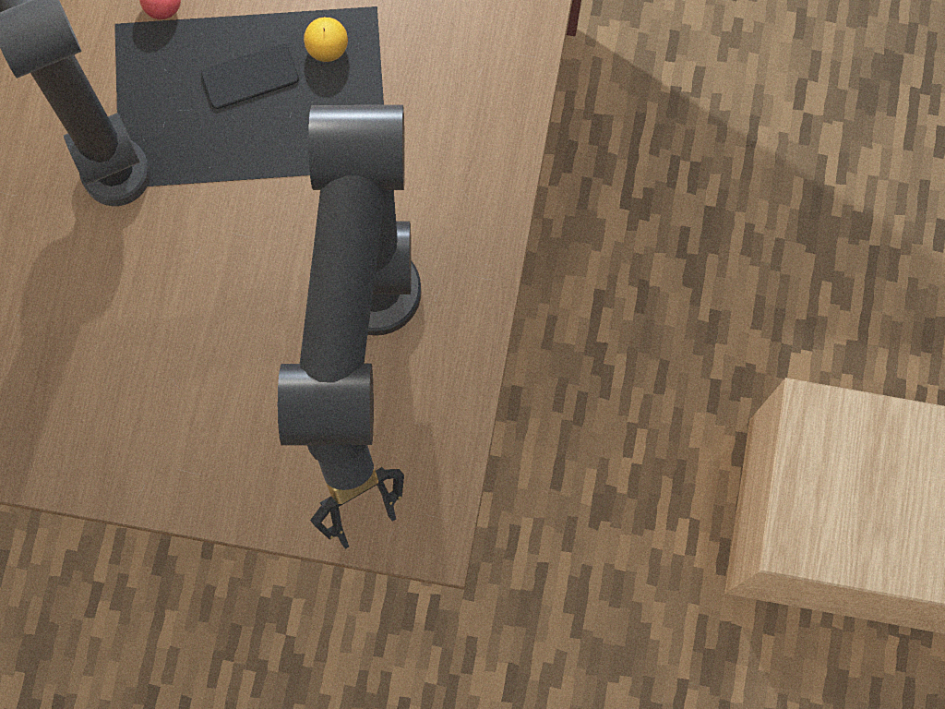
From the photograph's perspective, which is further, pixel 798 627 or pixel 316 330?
pixel 798 627

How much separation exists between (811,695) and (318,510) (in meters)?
1.452

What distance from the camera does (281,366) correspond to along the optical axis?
6.922ft

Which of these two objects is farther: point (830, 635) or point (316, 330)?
point (830, 635)

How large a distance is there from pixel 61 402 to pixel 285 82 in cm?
62.6

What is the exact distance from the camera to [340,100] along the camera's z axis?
264.8 cm

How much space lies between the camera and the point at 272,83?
8.678 feet

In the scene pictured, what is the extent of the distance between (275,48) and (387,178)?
2.277 feet

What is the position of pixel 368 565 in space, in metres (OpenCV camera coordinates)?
(-0.157, 0.319, 2.466)

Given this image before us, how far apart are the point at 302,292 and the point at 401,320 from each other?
0.562 feet

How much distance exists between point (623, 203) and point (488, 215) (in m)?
0.979

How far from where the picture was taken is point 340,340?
6.822 ft

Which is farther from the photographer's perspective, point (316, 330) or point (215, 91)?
point (215, 91)

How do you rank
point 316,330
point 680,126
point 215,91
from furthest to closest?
point 680,126 → point 215,91 → point 316,330

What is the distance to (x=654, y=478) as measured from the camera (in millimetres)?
3383

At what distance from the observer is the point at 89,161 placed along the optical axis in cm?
246.1

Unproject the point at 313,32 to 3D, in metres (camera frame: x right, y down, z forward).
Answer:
(-0.255, -0.515, 2.610)

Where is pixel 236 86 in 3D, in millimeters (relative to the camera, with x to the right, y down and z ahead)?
(-382, -435, 2643)

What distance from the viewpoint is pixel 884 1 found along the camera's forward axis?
3653 mm

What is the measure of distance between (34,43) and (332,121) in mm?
387

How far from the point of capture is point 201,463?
250.1cm

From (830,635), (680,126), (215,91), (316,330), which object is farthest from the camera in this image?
(680,126)

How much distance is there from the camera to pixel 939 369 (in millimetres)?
3446
